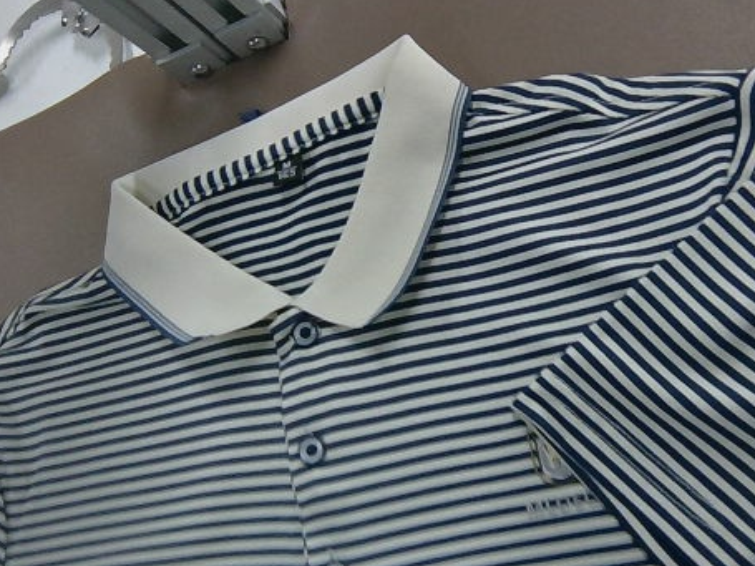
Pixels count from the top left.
Can you estimate how wide the collar at [196, 296] actually is in centimetres?

About 16.3 cm

Please tell me the depth of the striped polo shirt at [432, 372] as seen from the camera. I need it in centimetres.

About 30.7 cm

Depth to the collar at [196, 296], please. I need it in centimetres.

About 34.0 cm

